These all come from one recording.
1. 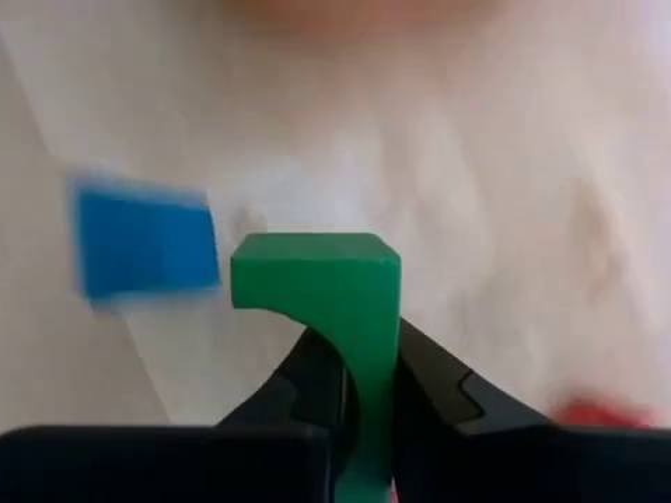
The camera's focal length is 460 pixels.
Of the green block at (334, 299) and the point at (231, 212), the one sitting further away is the point at (231, 212).
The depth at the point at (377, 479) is 8.4 centimetres.
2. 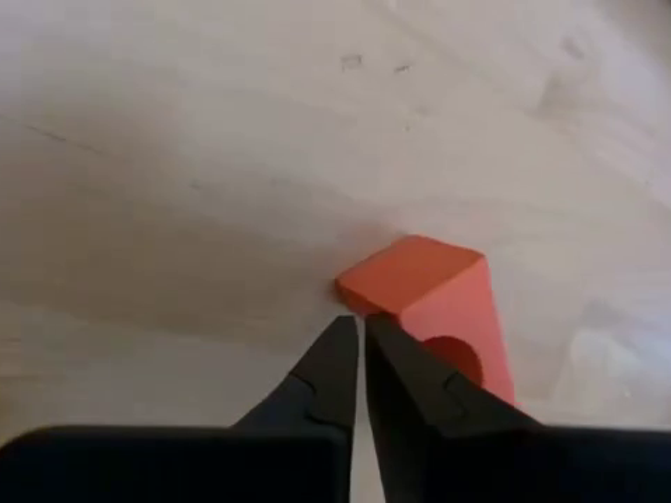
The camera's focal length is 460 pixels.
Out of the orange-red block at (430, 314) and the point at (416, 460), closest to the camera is the point at (416, 460).
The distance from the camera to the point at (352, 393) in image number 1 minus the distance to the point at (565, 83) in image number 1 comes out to -10.6 centimetres.
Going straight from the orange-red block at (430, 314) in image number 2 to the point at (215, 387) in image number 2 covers 5.8 centimetres.
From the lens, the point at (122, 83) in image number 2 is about 9.0 centimetres away.
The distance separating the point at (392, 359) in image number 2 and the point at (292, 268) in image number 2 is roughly 4.8 centimetres.
